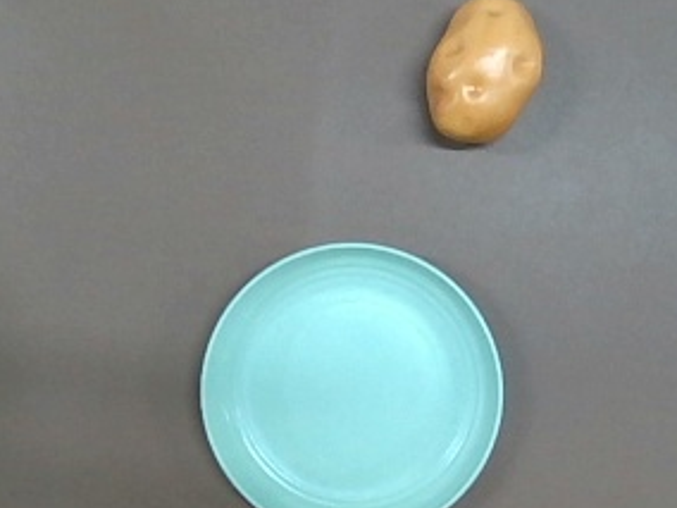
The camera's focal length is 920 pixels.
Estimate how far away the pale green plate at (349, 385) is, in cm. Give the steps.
Physical span ≈ 19.6 cm
Edges: (201, 392), (501, 392)
Span in the image = 501 - 201 = 300 px
Depth = focal length · physical span / span in the image = 920 · 19.6 / 300 = 60.1 cm
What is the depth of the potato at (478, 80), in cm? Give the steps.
Physical span ≈ 9.0 cm
Edges: (448, 138), (520, 3)
Span in the image = √((520 - 448)² + (138 - 3)²) = 153 px
Depth = focal length · physical span / span in the image = 920 · 9.0 / 153 = 54.1 cm
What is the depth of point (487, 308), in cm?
61.8
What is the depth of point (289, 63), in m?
0.598
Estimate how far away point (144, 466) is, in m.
0.632
